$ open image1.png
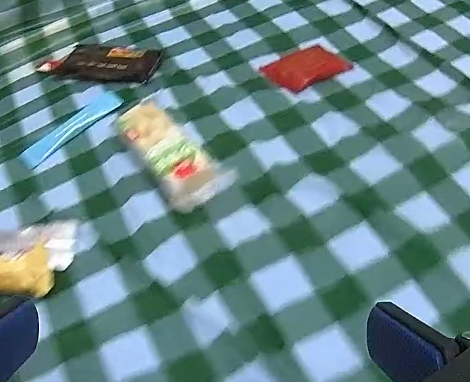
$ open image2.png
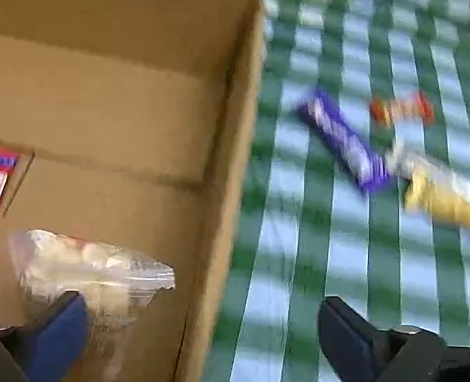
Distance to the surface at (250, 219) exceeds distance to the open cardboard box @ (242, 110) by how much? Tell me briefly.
The gap is 4.4 in.
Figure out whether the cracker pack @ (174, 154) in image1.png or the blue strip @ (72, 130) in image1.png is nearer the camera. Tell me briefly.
The cracker pack, it seems.
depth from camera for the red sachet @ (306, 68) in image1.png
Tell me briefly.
It's roughly 19.2 in from the lens.
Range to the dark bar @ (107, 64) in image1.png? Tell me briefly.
20.2 in or so.
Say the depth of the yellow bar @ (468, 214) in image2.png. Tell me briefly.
16.2 in from the camera.
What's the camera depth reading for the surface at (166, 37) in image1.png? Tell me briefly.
22.1 in from the camera.
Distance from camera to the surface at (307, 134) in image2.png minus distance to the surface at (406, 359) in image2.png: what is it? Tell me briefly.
About 15.1 in further away.
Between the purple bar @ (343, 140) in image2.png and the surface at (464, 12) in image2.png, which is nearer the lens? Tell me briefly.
the purple bar @ (343, 140) in image2.png
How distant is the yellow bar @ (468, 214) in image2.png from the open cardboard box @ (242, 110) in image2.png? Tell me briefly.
Around 9.9 in, point to point.
